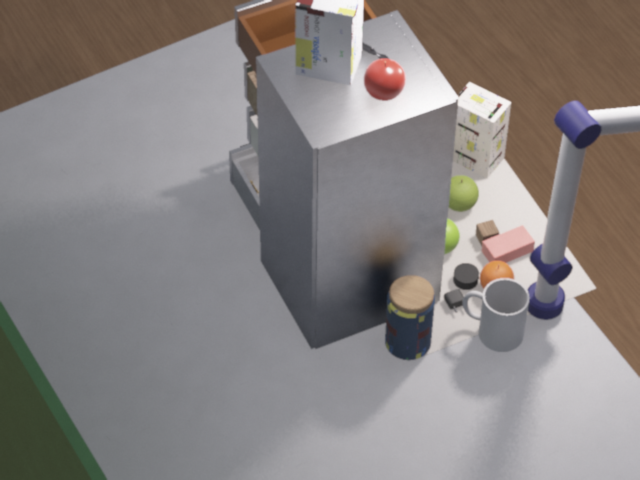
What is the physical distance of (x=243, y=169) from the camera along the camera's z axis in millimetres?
3782

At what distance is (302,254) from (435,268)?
27.5 cm

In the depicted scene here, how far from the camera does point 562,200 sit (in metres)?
3.40

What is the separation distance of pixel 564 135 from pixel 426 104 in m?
0.24

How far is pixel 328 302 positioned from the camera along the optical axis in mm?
3504

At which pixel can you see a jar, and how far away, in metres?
(409, 317), 3.477 metres

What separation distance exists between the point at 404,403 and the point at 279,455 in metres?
0.24

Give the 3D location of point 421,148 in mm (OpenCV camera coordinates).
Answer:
(167, -151, 3293)

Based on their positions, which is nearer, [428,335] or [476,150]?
[428,335]

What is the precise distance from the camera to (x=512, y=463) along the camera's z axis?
345.0 cm

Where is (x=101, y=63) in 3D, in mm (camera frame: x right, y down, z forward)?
(-562, -454, 5147)

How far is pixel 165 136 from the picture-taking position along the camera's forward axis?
154.14 inches

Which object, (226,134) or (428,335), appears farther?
(226,134)

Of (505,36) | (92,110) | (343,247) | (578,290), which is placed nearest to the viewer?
(343,247)

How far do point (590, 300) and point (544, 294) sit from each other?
3.617 feet

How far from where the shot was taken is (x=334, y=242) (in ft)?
11.09

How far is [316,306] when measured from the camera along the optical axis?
3.50 metres

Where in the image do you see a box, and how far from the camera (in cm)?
[328,39], 318.9 cm

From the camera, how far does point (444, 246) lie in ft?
11.62
